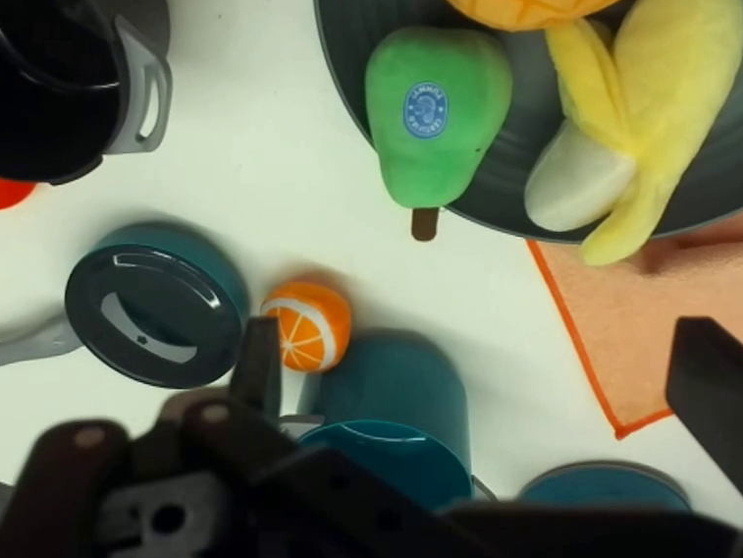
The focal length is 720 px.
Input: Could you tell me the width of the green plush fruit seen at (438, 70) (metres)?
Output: I'd say 0.059 metres.
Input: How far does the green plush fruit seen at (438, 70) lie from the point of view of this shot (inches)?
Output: 11.7 inches.
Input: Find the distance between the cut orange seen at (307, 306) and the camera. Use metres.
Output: Roughly 0.413 metres from the viewpoint.
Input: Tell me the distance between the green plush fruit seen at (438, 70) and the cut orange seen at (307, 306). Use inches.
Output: ~6.6 inches
